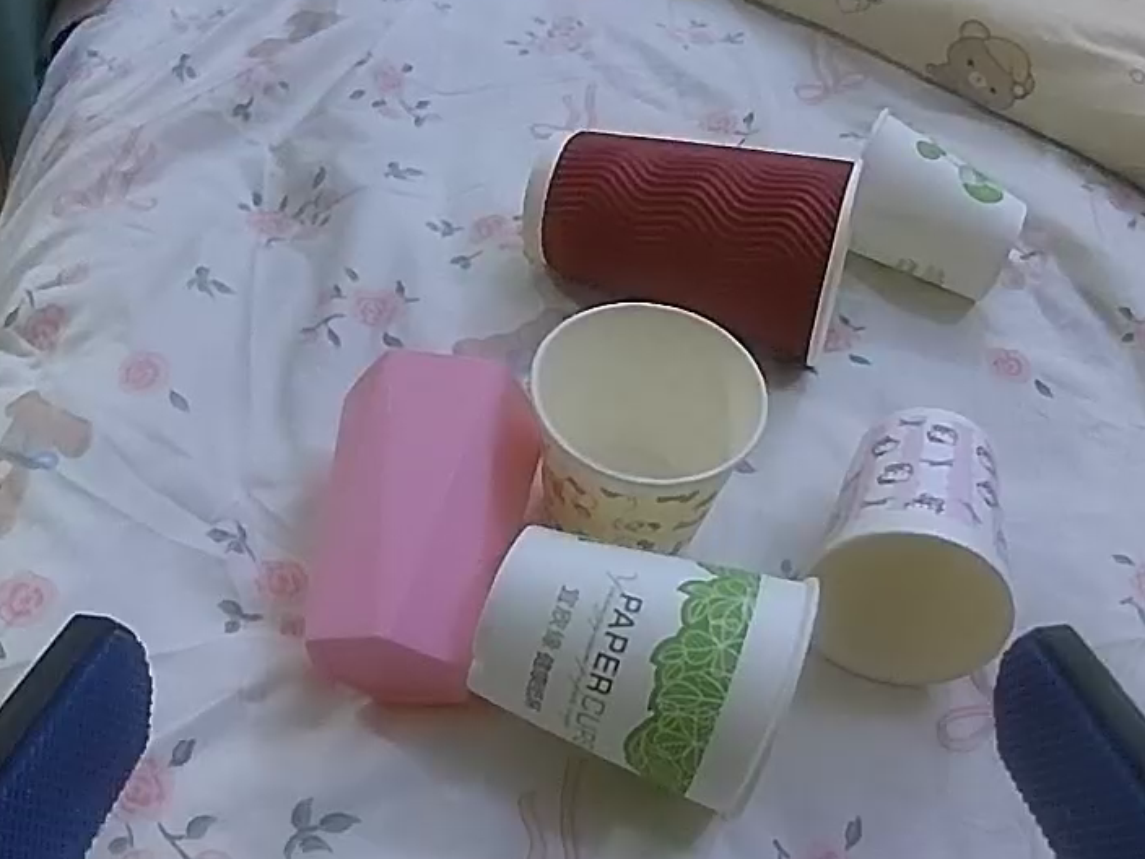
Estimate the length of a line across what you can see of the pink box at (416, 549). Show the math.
Physical size ≈ 10.7 cm
Edges: (384, 701), (458, 357)
Size in pixels = √((458 − 384)² + (701 − 357)²) = 352 px
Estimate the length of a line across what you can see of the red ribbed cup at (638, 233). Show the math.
Physical size ≈ 12.9 cm
Edges: (526, 216), (841, 264)
Size in pixels = √((841 − 526)² + (264 − 216)²) = 319 px
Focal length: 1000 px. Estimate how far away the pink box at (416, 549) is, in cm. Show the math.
Distance = focal length × physical size / size in pixels = 1000 × 10.7 / 352 = 30.4 cm
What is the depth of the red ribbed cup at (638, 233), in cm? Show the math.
Distance = focal length × physical size / size in pixels = 1000 × 12.9 / 319 = 40.4 cm
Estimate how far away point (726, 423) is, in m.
0.29
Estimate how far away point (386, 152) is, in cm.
48.8
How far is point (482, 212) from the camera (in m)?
0.46
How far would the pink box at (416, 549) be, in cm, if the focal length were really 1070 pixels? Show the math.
Distance = focal length × physical size / size in pixels = 1070 × 10.7 / 352 = 32.5 cm
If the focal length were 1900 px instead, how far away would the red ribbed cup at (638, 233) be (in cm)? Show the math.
Distance = focal length × physical size / size in pixels = 1900 × 12.9 / 319 = 76.8 cm
